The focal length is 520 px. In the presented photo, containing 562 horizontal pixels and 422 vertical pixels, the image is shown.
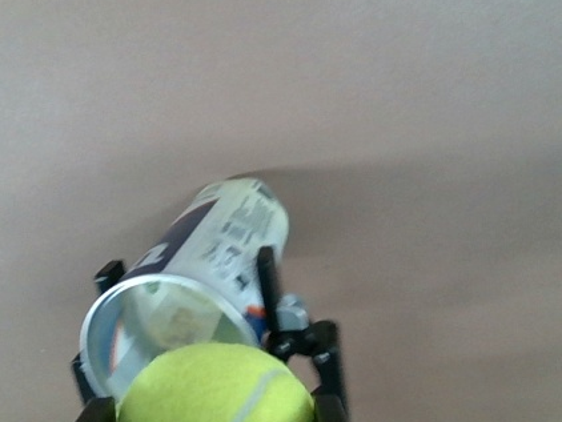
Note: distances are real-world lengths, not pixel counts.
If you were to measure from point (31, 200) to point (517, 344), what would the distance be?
417mm

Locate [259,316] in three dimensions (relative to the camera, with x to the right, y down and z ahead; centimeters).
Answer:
(-1.0, 4.7, 22.8)

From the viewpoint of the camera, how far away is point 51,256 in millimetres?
436

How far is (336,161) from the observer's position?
0.39 m

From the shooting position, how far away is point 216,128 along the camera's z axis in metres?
0.39

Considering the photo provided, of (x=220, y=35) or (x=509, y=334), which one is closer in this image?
(x=220, y=35)

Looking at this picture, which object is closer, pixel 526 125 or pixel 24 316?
pixel 526 125

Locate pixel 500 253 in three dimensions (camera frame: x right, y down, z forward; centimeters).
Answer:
(16.6, 3.3, 40.0)

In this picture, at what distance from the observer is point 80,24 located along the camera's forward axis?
0.38 meters

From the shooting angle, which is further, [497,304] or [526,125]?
[497,304]

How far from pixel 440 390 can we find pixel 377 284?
0.11 m

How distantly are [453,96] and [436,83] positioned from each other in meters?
0.01

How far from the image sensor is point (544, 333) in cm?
41.6

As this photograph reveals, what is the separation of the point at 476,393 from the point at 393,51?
0.29 metres

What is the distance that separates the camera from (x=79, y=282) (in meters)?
0.44

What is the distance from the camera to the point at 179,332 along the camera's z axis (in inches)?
9.50

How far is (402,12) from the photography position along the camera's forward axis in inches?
14.09
